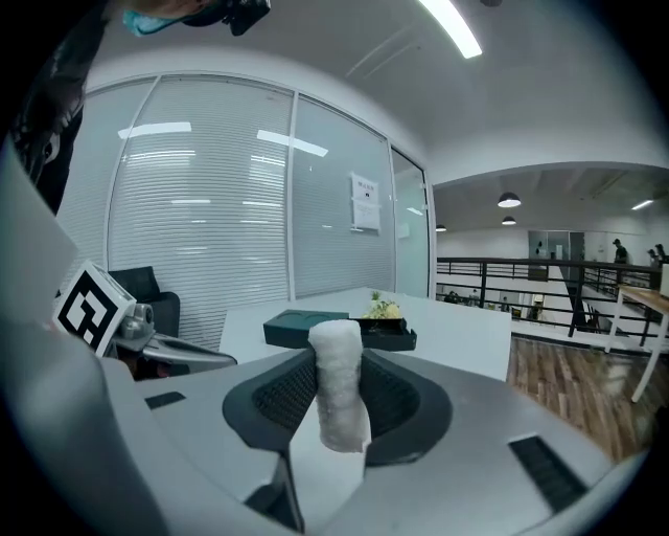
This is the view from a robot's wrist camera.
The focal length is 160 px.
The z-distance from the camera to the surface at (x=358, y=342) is 10.0 centimetres.
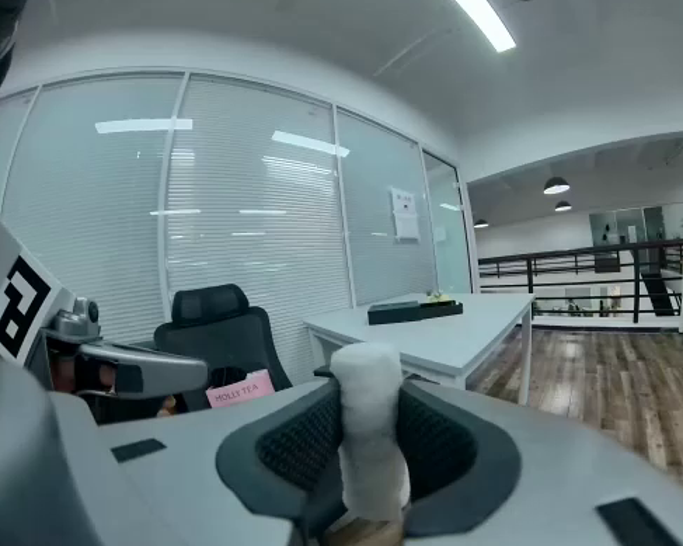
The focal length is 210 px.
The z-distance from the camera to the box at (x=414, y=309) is 91.8 centimetres.
